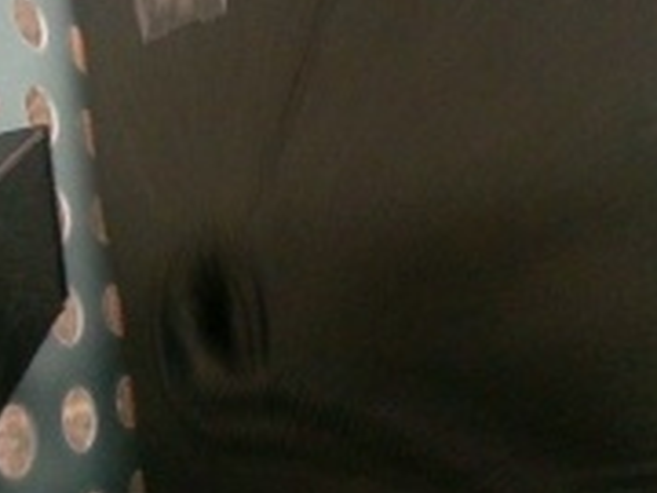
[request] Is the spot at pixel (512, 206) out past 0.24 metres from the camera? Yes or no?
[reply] No
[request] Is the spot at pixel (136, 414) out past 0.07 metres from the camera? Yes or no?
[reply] Yes
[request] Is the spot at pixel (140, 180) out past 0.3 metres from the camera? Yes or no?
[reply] No
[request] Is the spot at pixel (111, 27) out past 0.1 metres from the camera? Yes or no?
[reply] Yes
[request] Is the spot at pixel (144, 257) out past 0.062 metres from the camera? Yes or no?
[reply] Yes
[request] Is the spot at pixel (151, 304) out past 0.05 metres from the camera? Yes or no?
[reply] Yes
